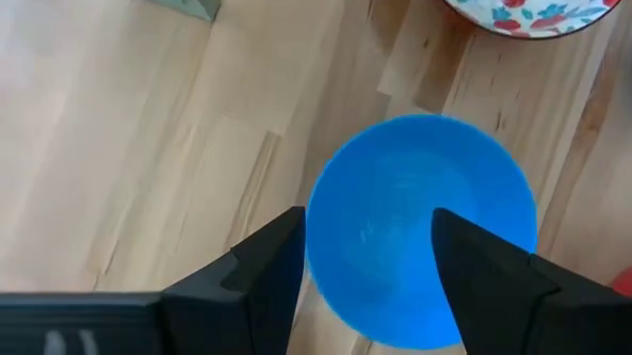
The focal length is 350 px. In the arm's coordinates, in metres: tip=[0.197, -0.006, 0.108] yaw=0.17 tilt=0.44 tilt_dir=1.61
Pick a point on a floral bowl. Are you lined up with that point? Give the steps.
Floral bowl: at (522, 3)
Where the gripper would land: (352, 212)
Gap right in the picture ≈ 0.106 m
Gap up in the picture ≈ 0.126 m
Picture right, in the arm's axes = (cos(yaw), sin(yaw)) = (cos(0.17), sin(0.17)) = (0.986, 0.169)
Picture up, in the arm's axes = (-sin(yaw), cos(yaw)) = (-0.169, 0.986)
Move = gap right × picture right + gap up × picture up = 0.106 × (0.986, 0.169) + 0.126 × (-0.169, 0.986) = (0.083, 0.142) m
Goal = tip + move = (0.197, -0.006) + (0.083, 0.142) = (0.280, 0.136) m
Distance to move = √(0.083² + 0.142²) = 0.164 m
Lined up (within 0.02 m)? 0.164 ≥ 0.02, so no
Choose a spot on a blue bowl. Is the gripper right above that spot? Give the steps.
Blue bowl: at (420, 163)
Where the gripper would land: (352, 212)
Gap right in the picture ≈ 0.042 m
Gap up in the picture ≈ 0.028 m
Picture right, in the arm's axes = (cos(yaw), sin(yaw)) = (cos(0.17), sin(0.17)) = (0.986, 0.169)
Picture up, in the arm's axes = (-sin(yaw), cos(yaw)) = (-0.169, 0.986)
Move = gap right × picture right + gap up × picture up = 0.042 × (0.986, 0.169) + 0.028 × (-0.169, 0.986) = (0.037, 0.035) m
Goal = tip + move = (0.197, -0.006) + (0.037, 0.035) = (0.234, 0.029) m
Distance to move = √(0.037² + 0.035²) = 0.051 m
Lined up (within 0.02 m)? 0.051 ≥ 0.02, so no
